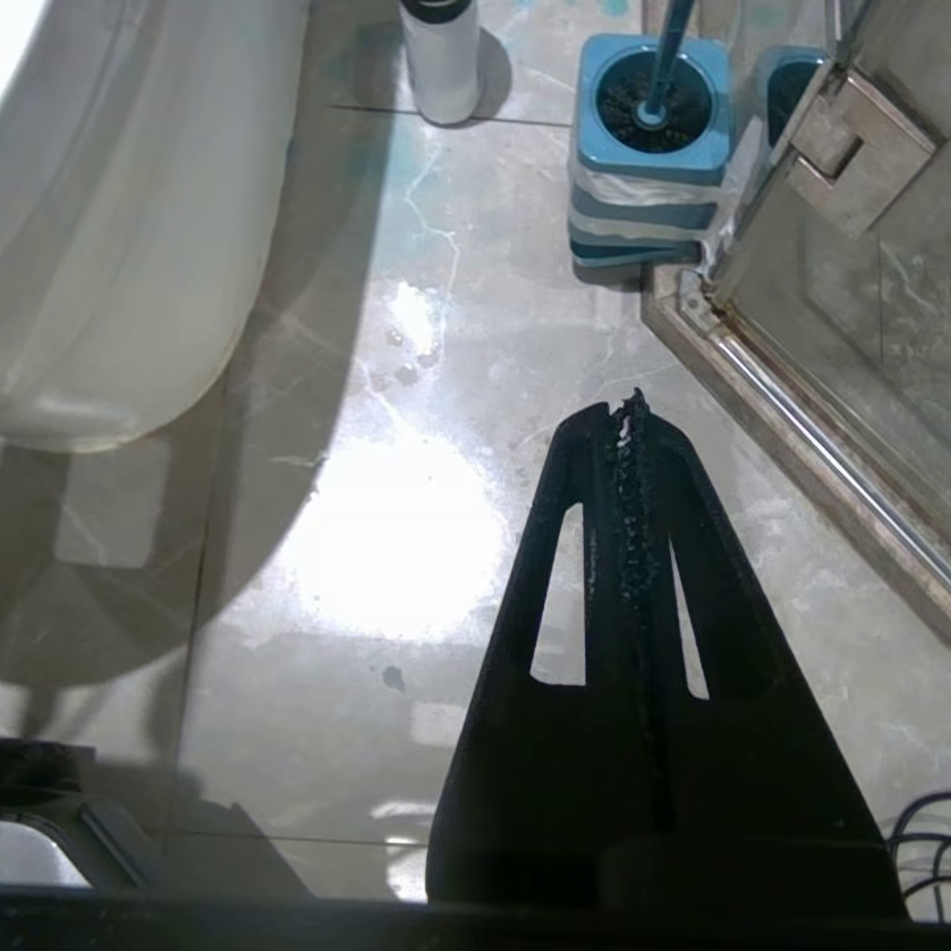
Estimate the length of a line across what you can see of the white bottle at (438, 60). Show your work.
Actual size ~ 5.4 cm
Endpoints: (408, 62), (478, 59)
Apparent size = sqrt((478 - 408)**2 + (62 - 59)**2) = 70 px
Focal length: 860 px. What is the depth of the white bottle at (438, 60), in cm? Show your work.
Depth = focal length * actual size / apparent size = 860 * 5.4 / 70 = 66.3 cm
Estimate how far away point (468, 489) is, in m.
0.67
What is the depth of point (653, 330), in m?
0.71
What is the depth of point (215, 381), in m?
0.68
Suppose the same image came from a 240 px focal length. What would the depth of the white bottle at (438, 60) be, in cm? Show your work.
Depth = focal length * actual size / apparent size = 240 * 5.4 / 70 = 18.5 cm
